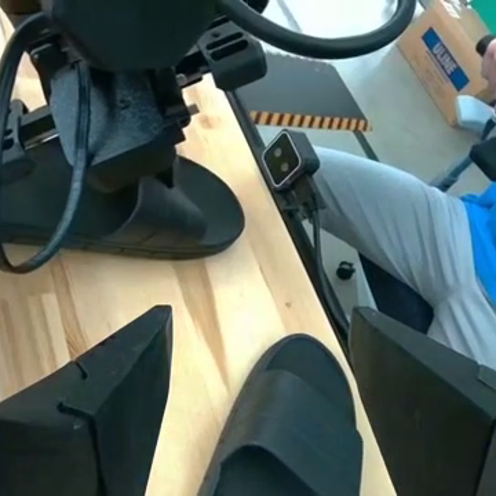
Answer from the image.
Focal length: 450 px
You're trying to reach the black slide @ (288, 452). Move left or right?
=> Right!
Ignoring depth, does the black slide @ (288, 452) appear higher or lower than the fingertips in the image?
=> Lower.
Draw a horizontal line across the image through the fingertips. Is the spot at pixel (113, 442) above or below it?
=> Below.
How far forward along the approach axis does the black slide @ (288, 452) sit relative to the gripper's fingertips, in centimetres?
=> Approximately 12.0 cm.
